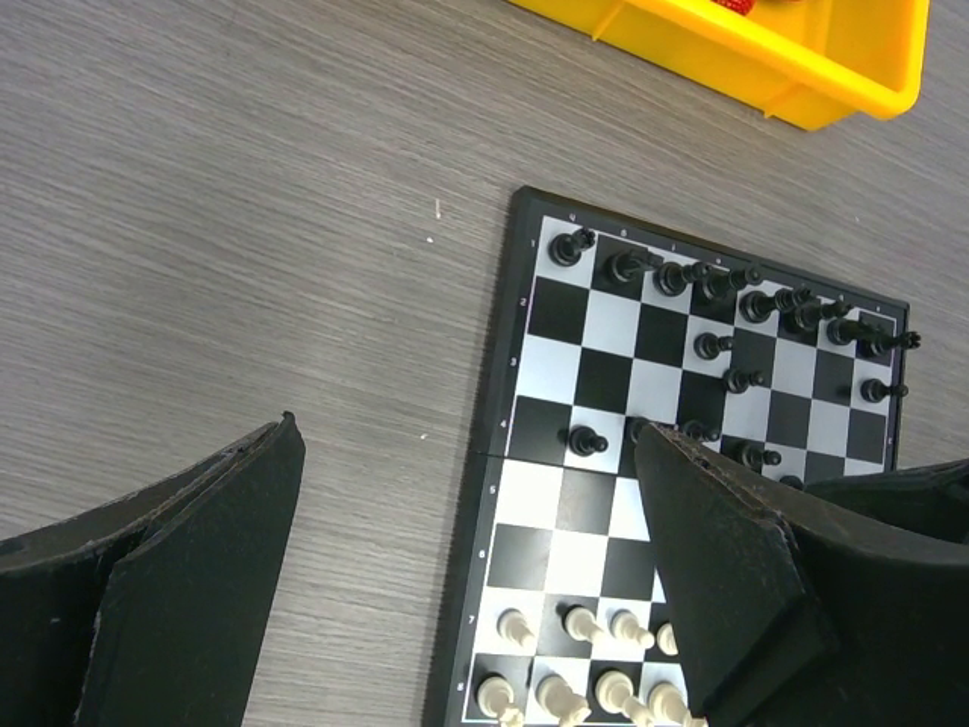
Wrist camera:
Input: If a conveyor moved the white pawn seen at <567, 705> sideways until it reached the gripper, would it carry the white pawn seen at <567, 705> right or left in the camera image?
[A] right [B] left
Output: [B]
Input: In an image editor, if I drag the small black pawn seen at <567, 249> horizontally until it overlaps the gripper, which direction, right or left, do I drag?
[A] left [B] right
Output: [A]
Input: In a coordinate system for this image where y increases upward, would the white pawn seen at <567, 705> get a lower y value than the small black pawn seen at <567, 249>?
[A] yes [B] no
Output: [A]
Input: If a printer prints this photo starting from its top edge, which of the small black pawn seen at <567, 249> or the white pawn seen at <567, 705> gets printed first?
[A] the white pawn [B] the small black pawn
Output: [B]
